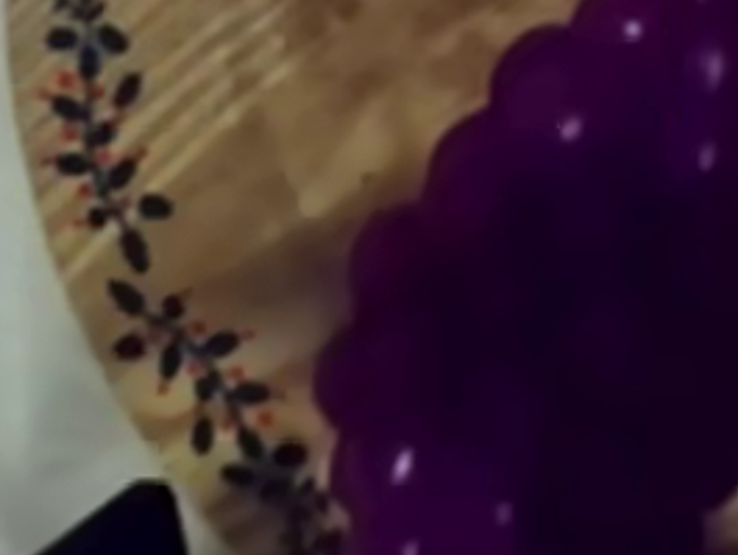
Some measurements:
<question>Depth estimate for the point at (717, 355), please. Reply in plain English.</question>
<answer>Measured from the camera, the point at (717, 355) is 15 cm away.</answer>
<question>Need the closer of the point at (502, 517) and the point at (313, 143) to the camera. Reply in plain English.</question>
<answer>Depth-wise, of the point at (502, 517) and the point at (313, 143), the nearer is the point at (502, 517).</answer>
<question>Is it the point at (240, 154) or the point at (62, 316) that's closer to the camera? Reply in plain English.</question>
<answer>In this photo, of the point at (240, 154) and the point at (62, 316), the one closer to the camera is the point at (240, 154).</answer>
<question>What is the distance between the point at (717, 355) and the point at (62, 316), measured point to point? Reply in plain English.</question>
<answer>Straight-line distance, the point at (717, 355) to the point at (62, 316): 16 cm.</answer>
